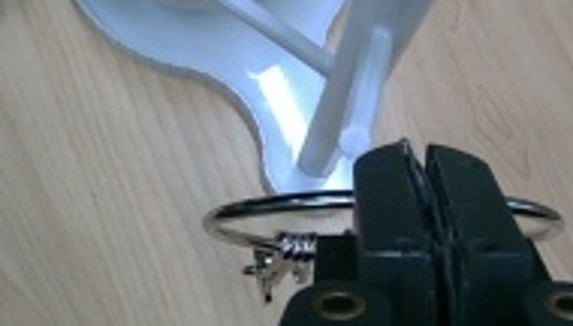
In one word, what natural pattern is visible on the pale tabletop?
Grain

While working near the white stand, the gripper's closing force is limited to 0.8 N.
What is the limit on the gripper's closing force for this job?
The closing force is limited to 0.8 N.

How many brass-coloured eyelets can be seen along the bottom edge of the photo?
There are two brass-coloured eyelets.

From the viewpoint of this shot, is the surface at (336,40) under 900 mm away? Answer in JSON.
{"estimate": true}

depth of the peg near (366,89)
In mm, please. Answer in JSON.
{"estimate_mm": 161}

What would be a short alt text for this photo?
Dark gripper near a white stand

Is the surface at (173,291) less than 600 mm from the camera? Answer in JSON.
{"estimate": true}

